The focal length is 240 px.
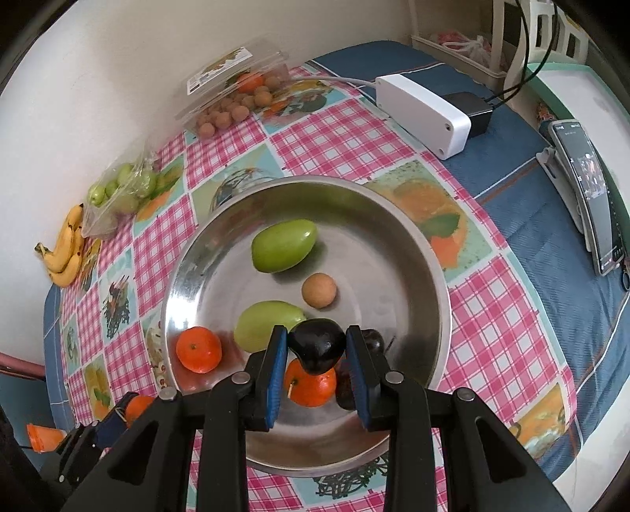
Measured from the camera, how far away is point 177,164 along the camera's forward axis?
30.8 centimetres

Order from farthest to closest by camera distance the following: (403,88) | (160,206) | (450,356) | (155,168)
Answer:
(155,168) → (160,206) → (403,88) → (450,356)

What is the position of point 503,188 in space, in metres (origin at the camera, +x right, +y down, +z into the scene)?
(0.180, -0.078, 0.167)

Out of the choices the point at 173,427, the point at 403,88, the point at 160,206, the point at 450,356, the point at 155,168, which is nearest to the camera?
the point at 173,427

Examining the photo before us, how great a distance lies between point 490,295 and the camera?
148 millimetres

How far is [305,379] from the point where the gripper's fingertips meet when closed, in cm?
3.4

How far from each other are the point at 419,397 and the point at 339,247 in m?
0.14

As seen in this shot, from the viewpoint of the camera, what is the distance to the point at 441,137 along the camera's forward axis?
0.565 feet

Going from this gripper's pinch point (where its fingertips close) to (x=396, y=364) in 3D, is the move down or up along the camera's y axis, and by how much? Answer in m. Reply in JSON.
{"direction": "down", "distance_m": 0.029}

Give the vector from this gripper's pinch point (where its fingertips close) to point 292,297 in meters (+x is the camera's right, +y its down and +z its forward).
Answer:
(-0.018, -0.015, 0.063)

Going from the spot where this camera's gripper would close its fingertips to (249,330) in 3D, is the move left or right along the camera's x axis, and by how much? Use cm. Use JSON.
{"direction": "left", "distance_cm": 4.6}

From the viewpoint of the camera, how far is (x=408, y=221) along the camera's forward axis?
0.496 feet

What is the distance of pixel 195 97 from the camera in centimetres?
22.2

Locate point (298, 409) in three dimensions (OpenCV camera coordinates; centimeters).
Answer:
(-1.2, 10.6, 16.2)

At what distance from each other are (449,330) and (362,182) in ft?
0.48

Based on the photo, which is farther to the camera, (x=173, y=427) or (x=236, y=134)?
(x=236, y=134)

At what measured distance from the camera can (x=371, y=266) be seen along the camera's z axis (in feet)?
0.59

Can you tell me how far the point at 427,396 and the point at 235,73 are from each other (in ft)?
1.15

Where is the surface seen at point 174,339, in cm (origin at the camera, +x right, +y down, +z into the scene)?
(-12.4, 6.1, 18.3)

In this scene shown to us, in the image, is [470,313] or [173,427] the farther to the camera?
[470,313]

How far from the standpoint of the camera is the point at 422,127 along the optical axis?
188mm

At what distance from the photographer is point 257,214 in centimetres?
20.6

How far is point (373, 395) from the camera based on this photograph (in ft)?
0.23

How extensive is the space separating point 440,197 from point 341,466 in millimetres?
218

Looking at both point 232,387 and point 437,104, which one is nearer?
point 232,387

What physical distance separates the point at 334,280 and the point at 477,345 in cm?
12.2

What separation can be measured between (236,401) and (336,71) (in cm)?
41.7
